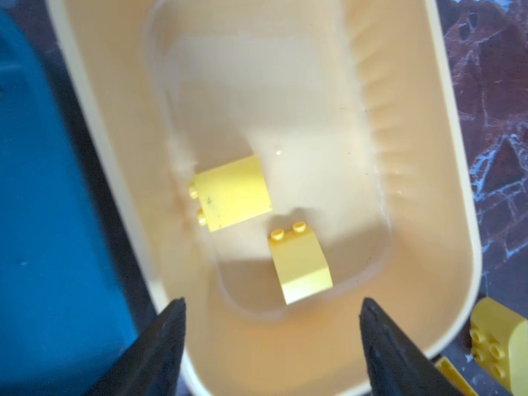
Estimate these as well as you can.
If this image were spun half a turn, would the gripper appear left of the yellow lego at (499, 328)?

no

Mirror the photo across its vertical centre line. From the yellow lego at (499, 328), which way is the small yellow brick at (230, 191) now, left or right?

right

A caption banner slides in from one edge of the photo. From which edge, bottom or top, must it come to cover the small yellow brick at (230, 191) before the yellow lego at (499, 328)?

top

